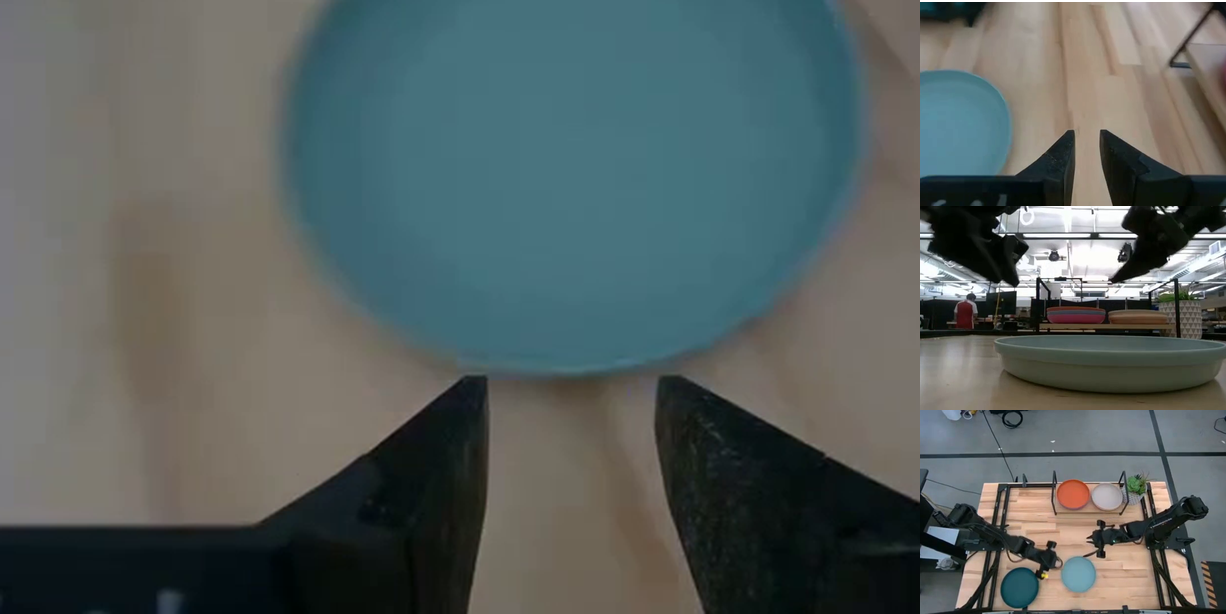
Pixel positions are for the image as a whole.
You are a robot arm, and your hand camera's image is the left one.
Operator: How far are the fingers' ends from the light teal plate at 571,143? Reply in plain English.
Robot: Measured from the fingertips, the light teal plate at 571,143 is 5.4 inches away.
